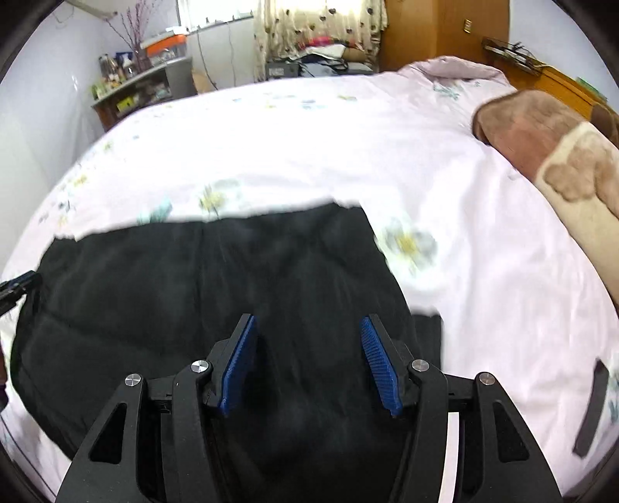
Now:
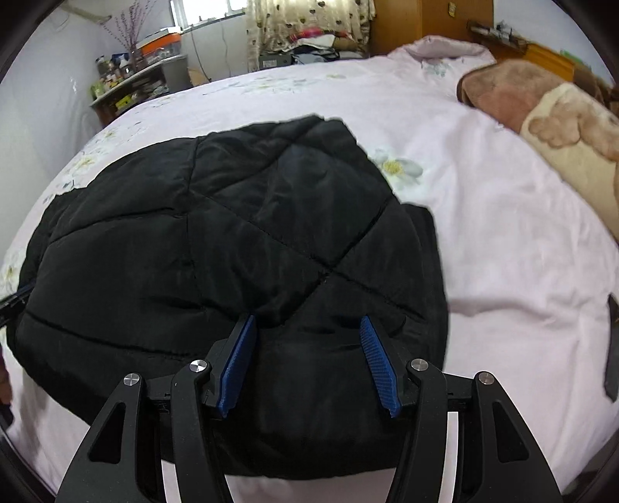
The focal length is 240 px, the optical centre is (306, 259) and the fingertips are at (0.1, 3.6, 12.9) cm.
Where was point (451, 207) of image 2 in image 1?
[461, 299]
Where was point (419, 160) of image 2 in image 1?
[434, 229]
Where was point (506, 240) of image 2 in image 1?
[508, 327]
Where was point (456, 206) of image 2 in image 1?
[466, 296]
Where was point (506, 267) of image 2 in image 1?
[502, 363]
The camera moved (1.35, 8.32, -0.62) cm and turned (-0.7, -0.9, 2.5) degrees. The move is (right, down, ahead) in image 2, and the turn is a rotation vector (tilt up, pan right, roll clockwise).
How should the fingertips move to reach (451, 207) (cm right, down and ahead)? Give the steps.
Match in image 1: (461, 299)
Lens distortion: too large to triangulate
Estimated depth ≈ 21.5 cm
Right of the camera ≈ 15.3 cm
Down from the camera ≈ -5.6 cm
Offset = (right, down, depth) − fingertips = (15.3, -5.6, 21.5) − (0.1, 3.6, 12.9) = (15.2, -9.2, 8.6) cm
Between the fingers? no
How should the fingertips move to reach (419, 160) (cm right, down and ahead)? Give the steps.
Match in image 1: (434, 229)
Lens distortion: too large to triangulate
Estimated depth ≈ 27.0 cm
Right of the camera ≈ 14.9 cm
Down from the camera ≈ -13.1 cm
Offset = (right, down, depth) − fingertips = (14.9, -13.1, 27.0) − (0.1, 3.6, 12.9) = (14.8, -16.7, 14.1) cm
Between the fingers? no
